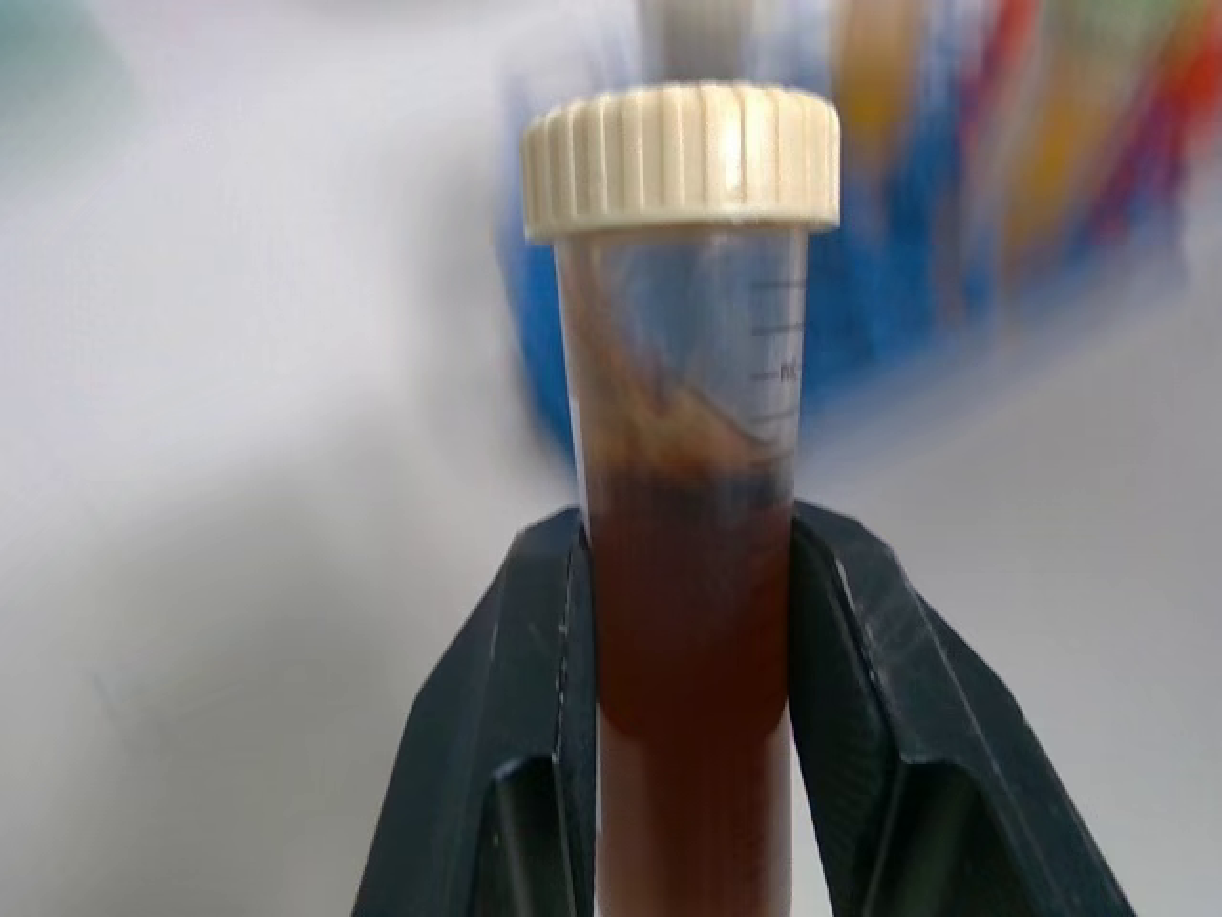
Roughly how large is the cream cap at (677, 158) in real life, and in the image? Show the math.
Actual size ≈ 3.1 cm
Edges: (524, 165), (839, 152)
Size in the image = √((839 - 524)² + (165 - 152)²) = 315 px
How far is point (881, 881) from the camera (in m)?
0.06
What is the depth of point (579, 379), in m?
0.08
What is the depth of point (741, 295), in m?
0.07
